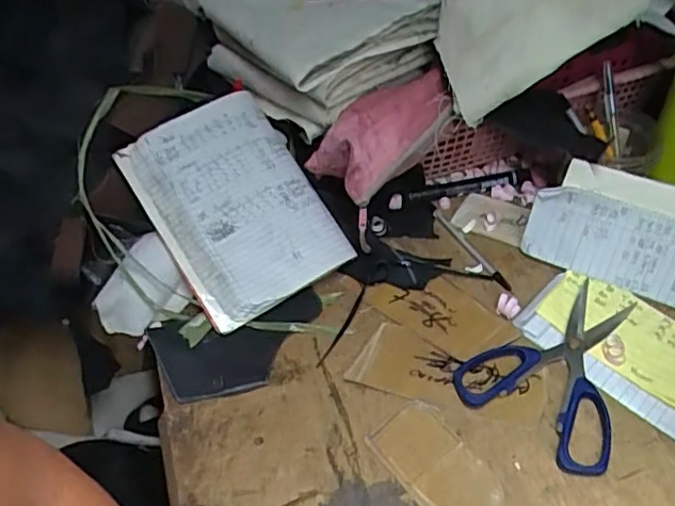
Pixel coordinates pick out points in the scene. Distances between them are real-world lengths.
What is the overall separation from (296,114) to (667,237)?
36.1 cm

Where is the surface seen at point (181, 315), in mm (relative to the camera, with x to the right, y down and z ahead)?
(-140, 57, 557)

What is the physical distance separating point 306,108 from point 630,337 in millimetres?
360

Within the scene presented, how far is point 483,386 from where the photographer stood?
19.39 inches

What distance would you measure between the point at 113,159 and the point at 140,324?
160 mm

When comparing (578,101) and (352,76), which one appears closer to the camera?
(352,76)

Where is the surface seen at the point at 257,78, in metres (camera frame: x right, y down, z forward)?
(-0.080, -0.176, 0.613)

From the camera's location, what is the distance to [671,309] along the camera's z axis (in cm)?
52.3

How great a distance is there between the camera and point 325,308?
1.840 ft

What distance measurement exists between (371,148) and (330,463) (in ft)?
0.868

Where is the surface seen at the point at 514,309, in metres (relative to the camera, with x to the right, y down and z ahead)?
(0.158, 0.050, 0.529)

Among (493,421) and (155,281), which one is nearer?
(493,421)

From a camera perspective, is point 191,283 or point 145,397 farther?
point 145,397

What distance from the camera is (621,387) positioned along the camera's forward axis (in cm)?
48.0

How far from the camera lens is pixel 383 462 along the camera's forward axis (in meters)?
0.459

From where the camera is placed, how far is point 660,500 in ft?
1.380

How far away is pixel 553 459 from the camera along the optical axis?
0.448m

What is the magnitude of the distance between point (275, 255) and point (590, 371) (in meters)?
0.293

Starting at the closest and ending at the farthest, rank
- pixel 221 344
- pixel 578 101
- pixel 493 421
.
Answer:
pixel 493 421
pixel 221 344
pixel 578 101

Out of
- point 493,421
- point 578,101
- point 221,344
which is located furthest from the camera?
point 578,101

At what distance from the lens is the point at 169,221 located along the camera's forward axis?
57.1cm

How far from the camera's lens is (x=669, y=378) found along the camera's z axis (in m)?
0.476

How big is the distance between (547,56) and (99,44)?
0.469 metres
